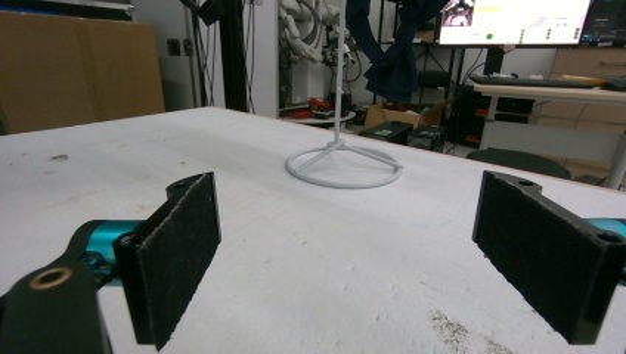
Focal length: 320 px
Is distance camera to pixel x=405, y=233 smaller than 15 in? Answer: yes
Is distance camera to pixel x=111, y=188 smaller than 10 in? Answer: no
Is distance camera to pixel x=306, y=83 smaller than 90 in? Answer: no
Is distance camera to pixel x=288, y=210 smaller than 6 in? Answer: no
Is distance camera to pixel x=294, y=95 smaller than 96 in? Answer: no
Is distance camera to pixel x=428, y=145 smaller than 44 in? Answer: no
